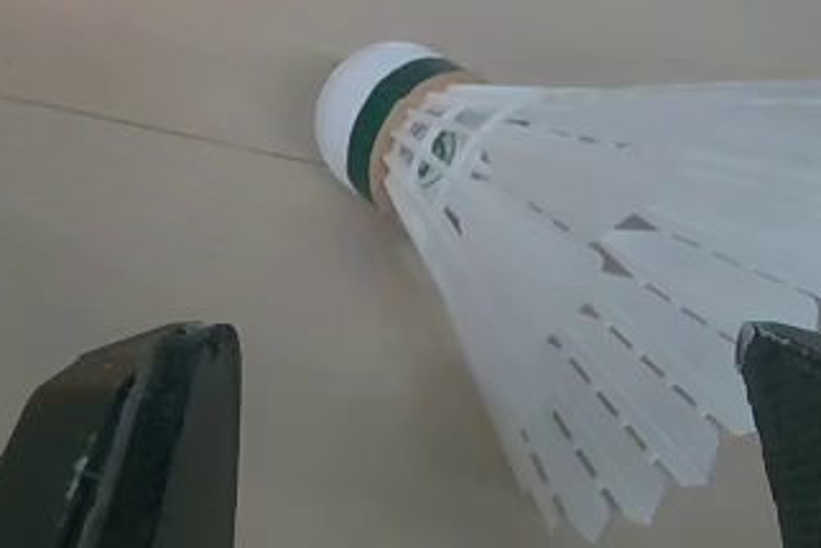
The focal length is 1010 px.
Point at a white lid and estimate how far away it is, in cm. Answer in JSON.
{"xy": [353, 82], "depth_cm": 14.3}
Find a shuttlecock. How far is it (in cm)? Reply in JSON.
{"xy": [603, 235], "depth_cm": 13.6}
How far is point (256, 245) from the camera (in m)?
0.136
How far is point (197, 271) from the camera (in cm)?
13.1
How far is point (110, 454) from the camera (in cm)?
6.8
